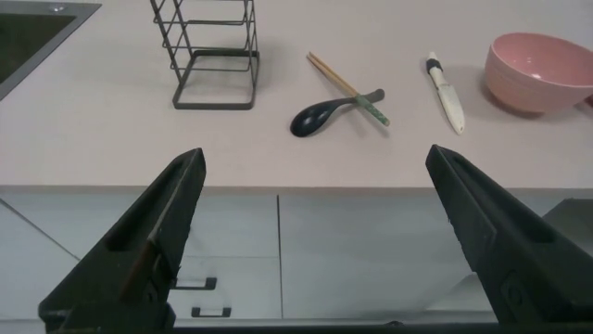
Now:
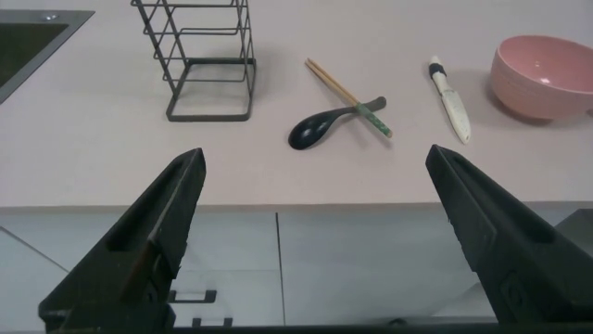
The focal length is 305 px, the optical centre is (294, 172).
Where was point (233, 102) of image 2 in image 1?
[238, 92]
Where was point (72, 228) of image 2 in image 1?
[80, 209]
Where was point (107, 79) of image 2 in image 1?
[115, 68]
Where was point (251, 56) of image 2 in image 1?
[255, 48]
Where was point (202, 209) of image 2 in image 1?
[207, 191]
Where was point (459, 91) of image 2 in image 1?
[454, 85]
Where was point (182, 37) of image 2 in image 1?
[188, 28]
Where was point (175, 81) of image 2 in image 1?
[182, 69]
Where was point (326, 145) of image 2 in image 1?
[326, 133]
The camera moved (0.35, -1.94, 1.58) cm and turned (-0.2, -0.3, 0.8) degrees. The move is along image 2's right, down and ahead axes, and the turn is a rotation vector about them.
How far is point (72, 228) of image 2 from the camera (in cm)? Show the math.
Same point in image 1: (80, 209)
Lens distortion: small
With the camera's turn undone = (80, 209) rotated by (0.2, 0.3, -0.8) degrees = (83, 211)
Parallax in y = 211 − 228 = -17 px
Pixels from centre = 211 − 172 = 39 px
Depth = (focal length × move down − pixels from centre × move ahead) / parallax = (305 × (-1.94) − 39 × 1.58) / (-17) = (-591.7 − 61.62) / (-17) = -653.32 / (-17) = 38.4 cm
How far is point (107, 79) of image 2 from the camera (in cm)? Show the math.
Same point in image 1: (115, 68)
Lens distortion: small
With the camera's turn undone = (115, 68) rotated by (0.2, 0.3, -0.8) degrees = (115, 70)
Parallax in y = 70 − 79 = -9 px, too small to triangulate
Depth ≈ 48.5 cm
